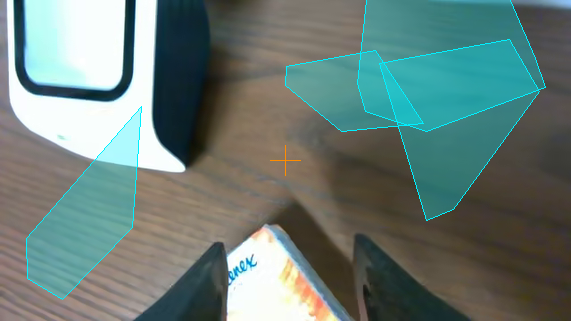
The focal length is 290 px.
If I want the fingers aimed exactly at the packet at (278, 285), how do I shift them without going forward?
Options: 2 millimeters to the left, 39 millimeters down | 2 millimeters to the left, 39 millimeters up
2 millimeters to the left, 39 millimeters down
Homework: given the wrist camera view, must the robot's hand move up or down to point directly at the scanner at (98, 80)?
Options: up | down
up
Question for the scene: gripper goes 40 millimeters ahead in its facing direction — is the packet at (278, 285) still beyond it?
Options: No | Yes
No
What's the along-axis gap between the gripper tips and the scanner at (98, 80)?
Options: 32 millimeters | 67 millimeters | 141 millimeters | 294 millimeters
67 millimeters
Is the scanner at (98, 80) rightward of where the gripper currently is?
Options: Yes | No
No
